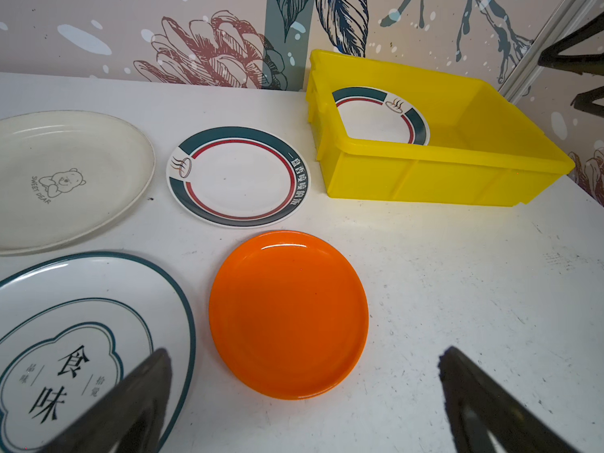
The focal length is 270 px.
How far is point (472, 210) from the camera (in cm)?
43.0
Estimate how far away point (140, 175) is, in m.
0.329
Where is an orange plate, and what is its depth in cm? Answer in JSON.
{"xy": [288, 302], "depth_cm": 27.3}
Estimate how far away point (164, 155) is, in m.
0.369
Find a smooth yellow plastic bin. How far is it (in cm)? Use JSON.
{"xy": [489, 159], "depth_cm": 35.1}
